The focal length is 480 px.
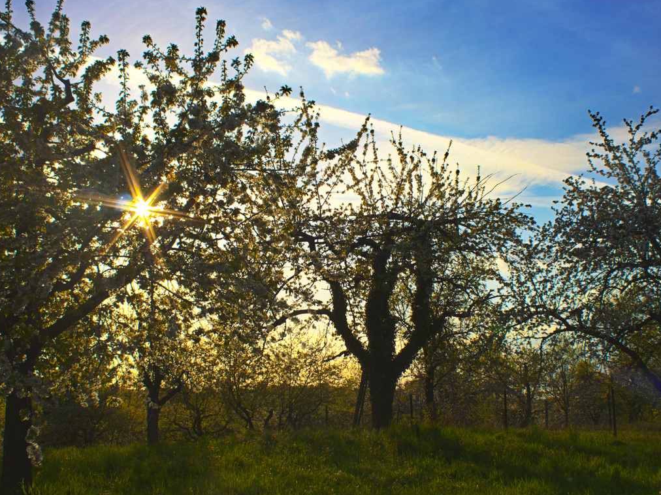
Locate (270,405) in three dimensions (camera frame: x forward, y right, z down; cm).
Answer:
(4368, -543, 1459)

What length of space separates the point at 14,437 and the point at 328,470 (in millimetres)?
6058

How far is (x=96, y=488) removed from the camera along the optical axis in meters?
8.63

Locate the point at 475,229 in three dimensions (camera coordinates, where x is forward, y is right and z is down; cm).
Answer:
(1609, 488, -57)

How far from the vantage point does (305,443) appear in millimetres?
13458

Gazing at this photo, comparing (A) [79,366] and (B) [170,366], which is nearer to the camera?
(A) [79,366]

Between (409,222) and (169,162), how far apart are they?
10.8 m

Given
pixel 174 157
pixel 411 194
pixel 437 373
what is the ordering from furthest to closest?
pixel 437 373
pixel 411 194
pixel 174 157

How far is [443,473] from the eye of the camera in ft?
32.7

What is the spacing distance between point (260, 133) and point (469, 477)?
314 inches

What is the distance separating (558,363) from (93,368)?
488 inches

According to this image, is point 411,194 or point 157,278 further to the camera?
point 411,194

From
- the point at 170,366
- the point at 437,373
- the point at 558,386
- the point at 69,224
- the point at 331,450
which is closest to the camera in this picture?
the point at 69,224

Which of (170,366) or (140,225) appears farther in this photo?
(170,366)

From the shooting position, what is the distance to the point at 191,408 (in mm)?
41324

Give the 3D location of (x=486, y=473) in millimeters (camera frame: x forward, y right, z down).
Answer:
(10012, 3352, 4876)

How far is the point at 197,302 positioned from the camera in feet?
25.8

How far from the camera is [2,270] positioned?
6.45m

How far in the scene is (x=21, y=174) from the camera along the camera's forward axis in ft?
25.0

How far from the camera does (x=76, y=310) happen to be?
8.77 m

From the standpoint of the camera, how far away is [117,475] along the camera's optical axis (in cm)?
974

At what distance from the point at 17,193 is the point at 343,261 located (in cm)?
1031

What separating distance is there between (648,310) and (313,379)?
33395mm
